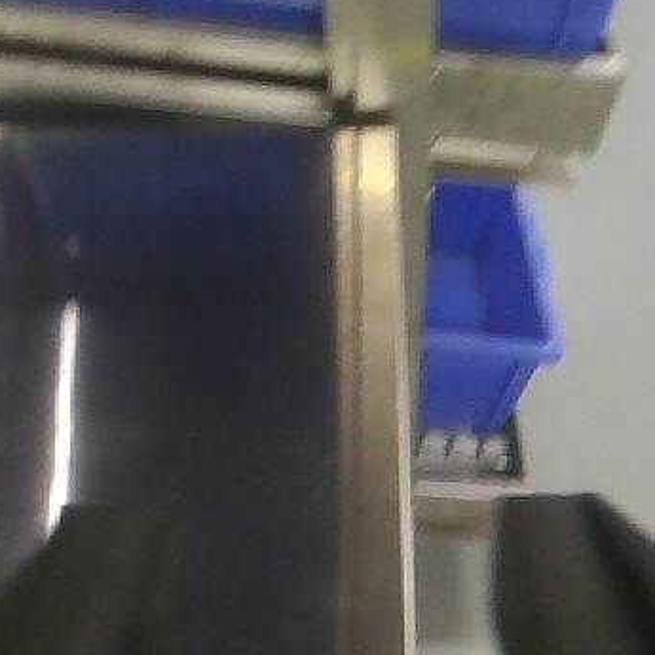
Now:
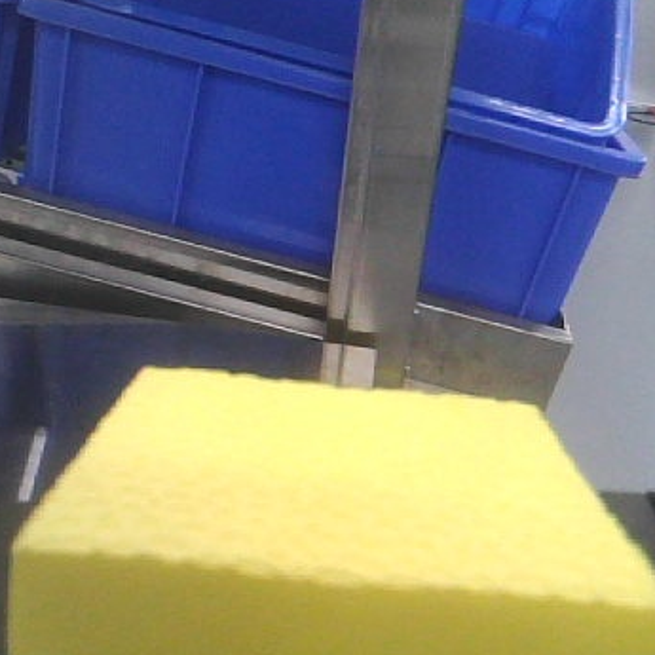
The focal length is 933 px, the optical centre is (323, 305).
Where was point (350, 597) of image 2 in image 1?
out of view
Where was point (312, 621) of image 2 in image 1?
out of view
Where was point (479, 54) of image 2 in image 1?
out of view
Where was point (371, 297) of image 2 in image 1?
[378, 60]
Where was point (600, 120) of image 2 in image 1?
out of view
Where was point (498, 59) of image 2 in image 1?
out of view
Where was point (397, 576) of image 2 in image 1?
out of view
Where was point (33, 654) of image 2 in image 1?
out of view
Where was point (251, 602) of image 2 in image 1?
out of view
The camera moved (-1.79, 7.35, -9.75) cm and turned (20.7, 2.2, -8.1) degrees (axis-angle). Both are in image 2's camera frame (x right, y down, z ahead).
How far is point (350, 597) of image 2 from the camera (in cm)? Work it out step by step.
Same point in image 1: out of view, so can't triangulate
Depth by eye ≈ 7.4 cm
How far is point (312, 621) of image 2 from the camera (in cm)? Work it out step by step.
Same point in image 1: out of view, so can't triangulate
Depth by eye ≈ 7.5 cm
